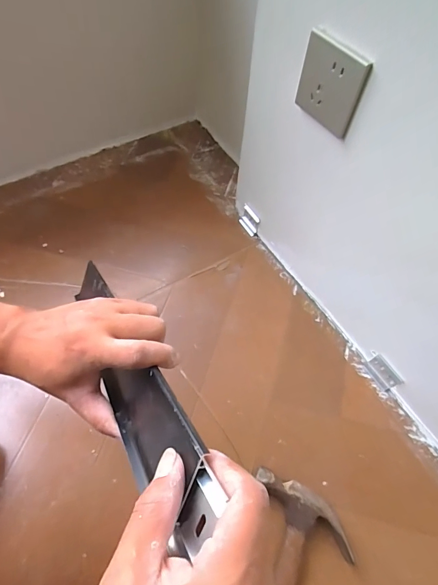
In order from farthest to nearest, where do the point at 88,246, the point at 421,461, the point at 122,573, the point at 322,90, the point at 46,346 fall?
the point at 88,246 → the point at 421,461 → the point at 322,90 → the point at 46,346 → the point at 122,573

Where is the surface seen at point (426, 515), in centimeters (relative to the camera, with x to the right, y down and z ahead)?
(28.7, 30.8, 48.4)

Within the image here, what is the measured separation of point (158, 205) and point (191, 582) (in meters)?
0.702

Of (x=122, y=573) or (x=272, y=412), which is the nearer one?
(x=122, y=573)

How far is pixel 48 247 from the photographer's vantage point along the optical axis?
0.696 m

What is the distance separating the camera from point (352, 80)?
37.7cm

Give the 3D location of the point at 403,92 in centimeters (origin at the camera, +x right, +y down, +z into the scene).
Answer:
(35.3, -38.3, 67.1)

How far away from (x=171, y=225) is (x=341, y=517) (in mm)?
587

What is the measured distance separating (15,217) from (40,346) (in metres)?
0.554

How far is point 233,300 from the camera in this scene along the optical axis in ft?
2.138

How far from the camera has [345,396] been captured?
1.859 ft

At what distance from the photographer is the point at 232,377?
1.886 feet

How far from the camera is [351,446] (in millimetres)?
530

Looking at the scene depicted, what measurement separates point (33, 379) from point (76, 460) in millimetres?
284

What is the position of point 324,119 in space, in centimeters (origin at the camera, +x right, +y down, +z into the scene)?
(13.1, -21.5, 43.5)

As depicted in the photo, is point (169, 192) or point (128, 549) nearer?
point (128, 549)

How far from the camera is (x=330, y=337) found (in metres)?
0.625

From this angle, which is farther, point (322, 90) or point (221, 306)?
point (221, 306)

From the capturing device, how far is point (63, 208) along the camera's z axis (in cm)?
74.2

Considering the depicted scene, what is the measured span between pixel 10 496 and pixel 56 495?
0.201 ft

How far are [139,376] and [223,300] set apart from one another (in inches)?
15.32

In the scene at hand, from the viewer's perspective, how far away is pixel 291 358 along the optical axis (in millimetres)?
594

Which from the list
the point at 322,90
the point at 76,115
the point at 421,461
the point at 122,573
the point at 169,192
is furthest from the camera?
the point at 169,192
